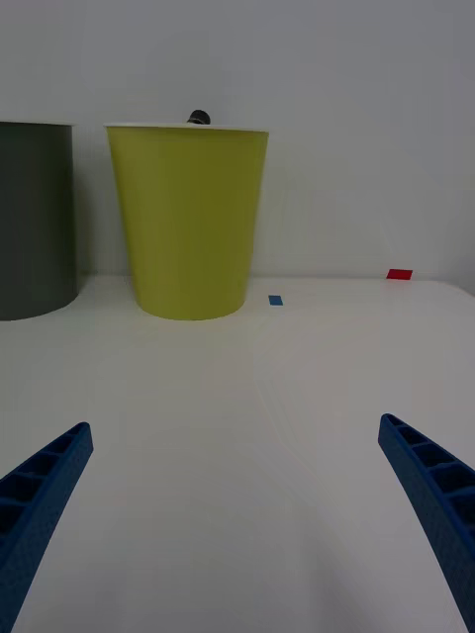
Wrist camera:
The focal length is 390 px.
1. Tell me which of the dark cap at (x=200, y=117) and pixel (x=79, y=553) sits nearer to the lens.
pixel (x=79, y=553)
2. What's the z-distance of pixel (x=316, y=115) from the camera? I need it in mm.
570 millimeters
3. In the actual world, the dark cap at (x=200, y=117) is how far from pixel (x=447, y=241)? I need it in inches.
18.3 inches
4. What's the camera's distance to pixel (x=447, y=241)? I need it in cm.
67.3 centimeters
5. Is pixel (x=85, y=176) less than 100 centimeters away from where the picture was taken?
yep
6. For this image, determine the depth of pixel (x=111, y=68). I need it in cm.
52.5 centimeters
